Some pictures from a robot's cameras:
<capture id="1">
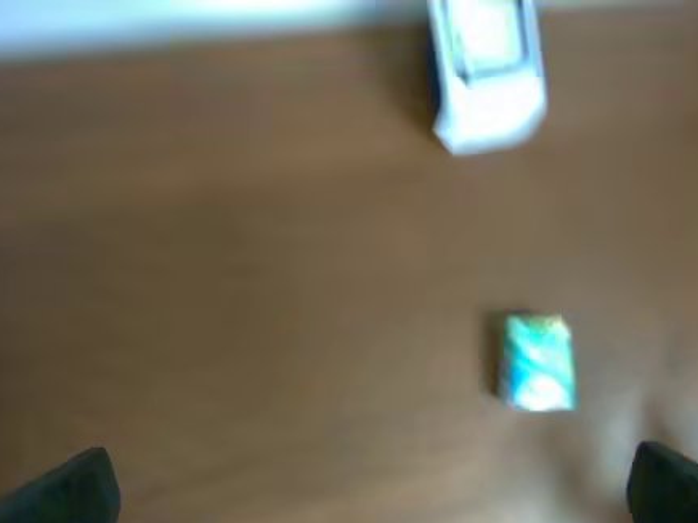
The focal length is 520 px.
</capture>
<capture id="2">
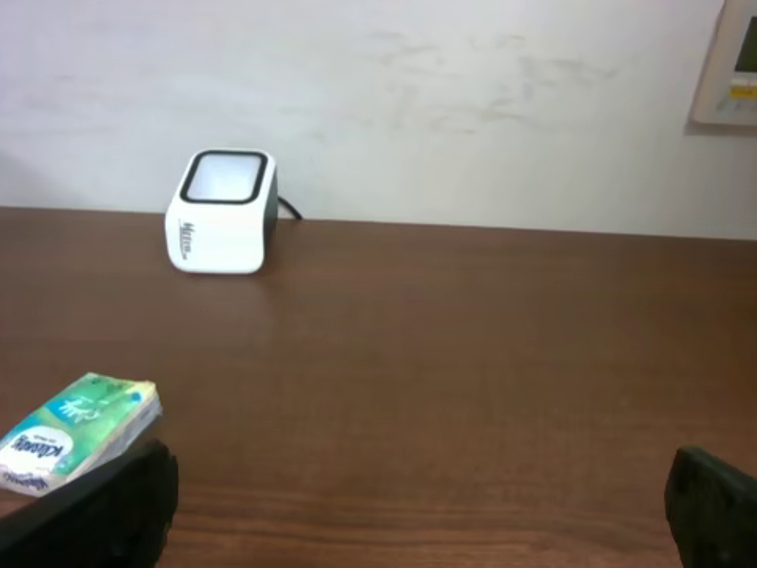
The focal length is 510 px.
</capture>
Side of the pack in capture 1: right.
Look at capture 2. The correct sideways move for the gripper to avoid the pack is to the right.
